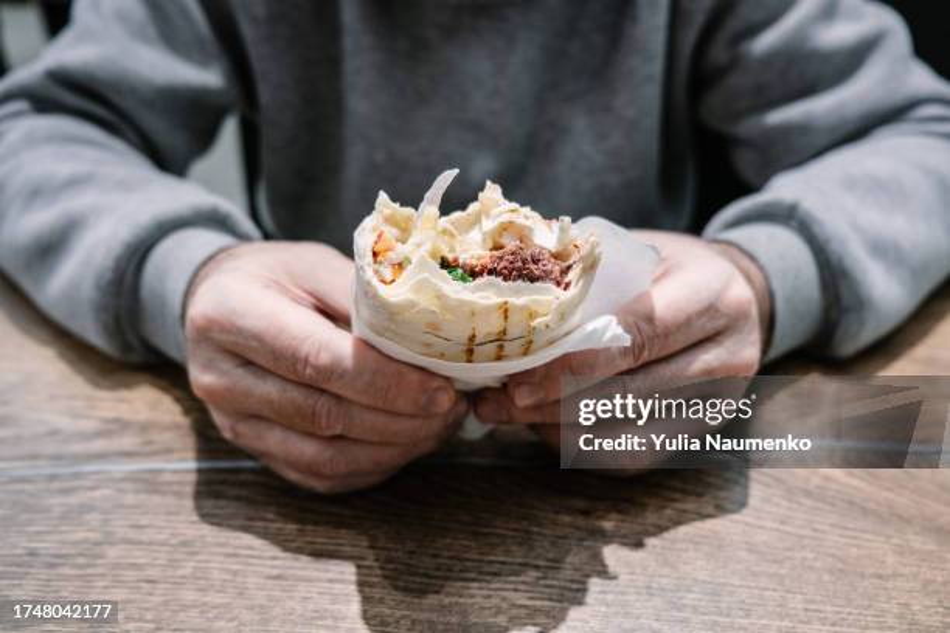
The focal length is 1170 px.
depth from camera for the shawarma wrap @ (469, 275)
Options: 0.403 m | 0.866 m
0.403 m
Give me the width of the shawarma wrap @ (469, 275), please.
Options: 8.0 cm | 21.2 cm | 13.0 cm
8.0 cm
